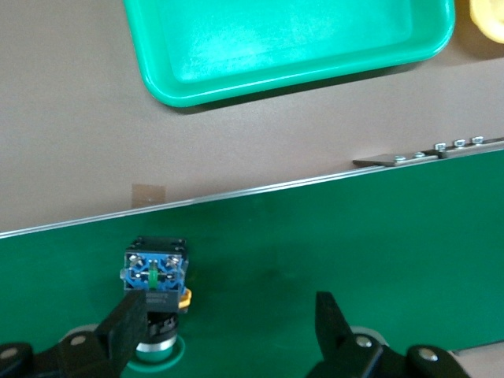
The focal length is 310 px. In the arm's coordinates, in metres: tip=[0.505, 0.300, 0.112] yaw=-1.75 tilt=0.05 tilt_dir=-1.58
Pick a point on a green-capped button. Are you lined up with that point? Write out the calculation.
Green-capped button: pixel (153, 285)
Where the gripper would land: (234, 269)
Offset right in the picture: about -0.044 m
Offset up in the picture: about 0.007 m (measured parallel to the ground, though from here the point appears below the landing spot)
Picture right, in the arm's axes = (cos(yaw), sin(yaw)) = (cos(-1.75), sin(-1.75)) = (-0.178, -0.984)
Picture up, in the arm's axes = (-sin(yaw), cos(yaw)) = (0.984, -0.178)
Move = offset right * picture right + offset up * picture up = -0.044 * (-0.178, -0.984) + 0.007 * (0.984, -0.178) = (0.015, 0.042) m
Target = tip + move = (0.505, 0.300) + (0.015, 0.042) = (0.520, 0.342) m
Distance to move = sqrt(0.015^2 + 0.042^2) = 0.045 m
Lined up (within 0.02 m)? 0.045 >= 0.02, so no
